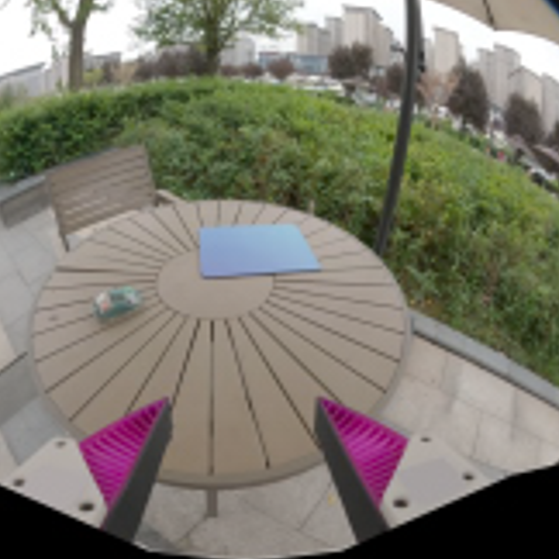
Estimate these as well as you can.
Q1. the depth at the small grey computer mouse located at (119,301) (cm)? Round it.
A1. Somewhere near 49 centimeters.

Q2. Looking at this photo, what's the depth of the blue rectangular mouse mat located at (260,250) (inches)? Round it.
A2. Around 28 inches.

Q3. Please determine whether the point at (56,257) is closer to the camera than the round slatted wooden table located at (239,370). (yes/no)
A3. no

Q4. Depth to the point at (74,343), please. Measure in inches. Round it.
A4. Estimated at 17 inches.

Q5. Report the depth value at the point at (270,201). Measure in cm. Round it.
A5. I'd say 216 centimeters.

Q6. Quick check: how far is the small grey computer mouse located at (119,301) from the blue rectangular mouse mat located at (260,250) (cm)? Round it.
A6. Just about 34 centimeters.

